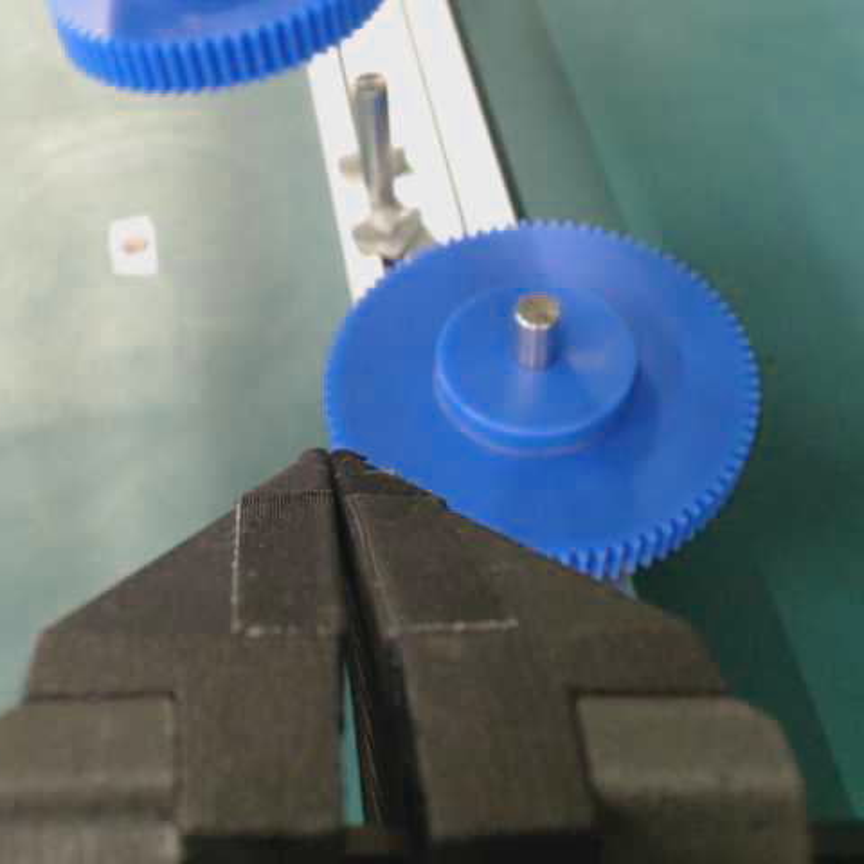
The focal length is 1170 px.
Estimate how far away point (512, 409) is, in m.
0.30
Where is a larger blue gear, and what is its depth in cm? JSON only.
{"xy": [602, 458], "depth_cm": 29.7}
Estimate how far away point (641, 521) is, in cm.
28.6
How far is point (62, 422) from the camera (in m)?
0.38
